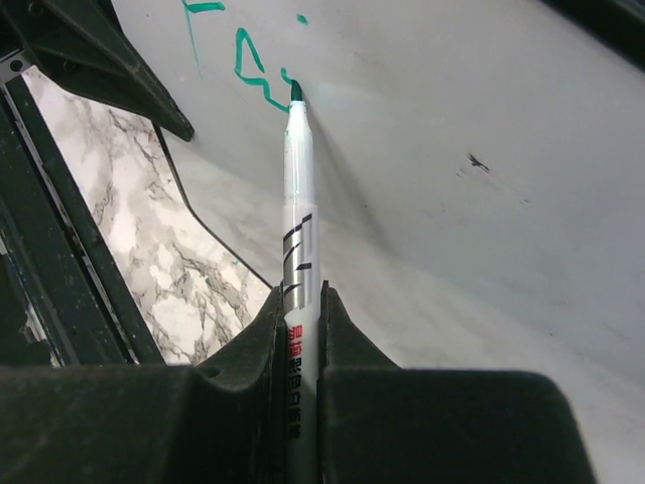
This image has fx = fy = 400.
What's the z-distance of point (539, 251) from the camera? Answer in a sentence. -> Point (539, 251) appears at a camera distance of 10.5 cm.
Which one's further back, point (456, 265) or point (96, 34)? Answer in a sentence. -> Of point (456, 265) and point (96, 34), the more distant from the viewpoint is point (96, 34).
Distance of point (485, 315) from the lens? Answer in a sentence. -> Point (485, 315) is at a depth of 14.4 cm.
